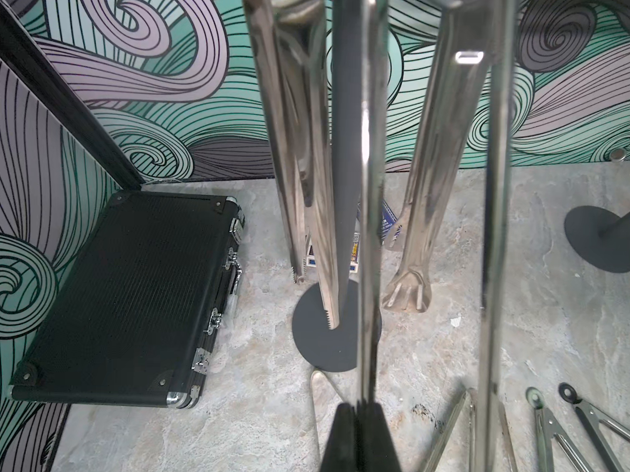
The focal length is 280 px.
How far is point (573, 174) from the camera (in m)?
0.618
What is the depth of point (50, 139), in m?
0.419
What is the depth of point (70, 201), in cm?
44.1
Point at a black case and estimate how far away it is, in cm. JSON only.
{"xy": [125, 337], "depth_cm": 37.4}
